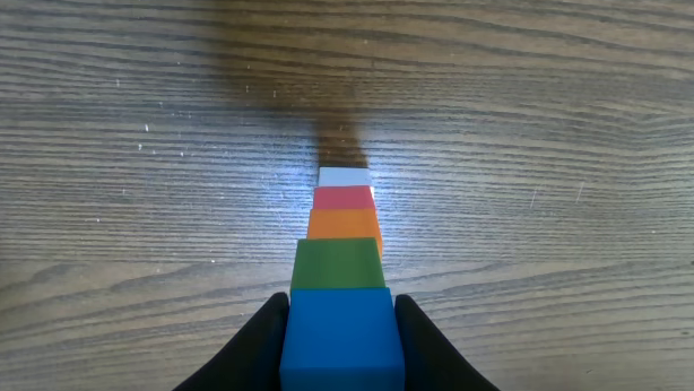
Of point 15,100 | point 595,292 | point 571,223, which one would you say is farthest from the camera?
point 595,292

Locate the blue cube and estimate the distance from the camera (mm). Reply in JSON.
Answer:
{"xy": [343, 345], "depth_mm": 77}

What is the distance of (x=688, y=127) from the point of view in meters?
0.195

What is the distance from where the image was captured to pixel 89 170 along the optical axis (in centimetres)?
18.8

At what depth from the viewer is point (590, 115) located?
0.190 meters

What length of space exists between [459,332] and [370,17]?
0.199 meters

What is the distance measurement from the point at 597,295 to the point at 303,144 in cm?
21.1

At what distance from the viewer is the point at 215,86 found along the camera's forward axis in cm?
17.5

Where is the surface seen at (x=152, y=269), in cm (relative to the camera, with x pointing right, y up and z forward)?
(-11.4, -4.3, 21.4)

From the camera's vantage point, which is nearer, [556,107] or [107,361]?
[556,107]

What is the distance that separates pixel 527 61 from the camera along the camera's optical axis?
0.178 meters

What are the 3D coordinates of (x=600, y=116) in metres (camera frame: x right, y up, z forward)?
(0.131, 0.040, 0.191)

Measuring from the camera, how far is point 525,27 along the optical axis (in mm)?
172

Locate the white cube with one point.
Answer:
(346, 179)

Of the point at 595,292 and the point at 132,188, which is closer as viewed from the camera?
the point at 132,188

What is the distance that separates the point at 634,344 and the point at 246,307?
0.266 meters

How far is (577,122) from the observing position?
0.626 ft

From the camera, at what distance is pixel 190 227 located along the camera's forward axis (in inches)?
8.03

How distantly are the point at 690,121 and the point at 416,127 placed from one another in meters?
0.144
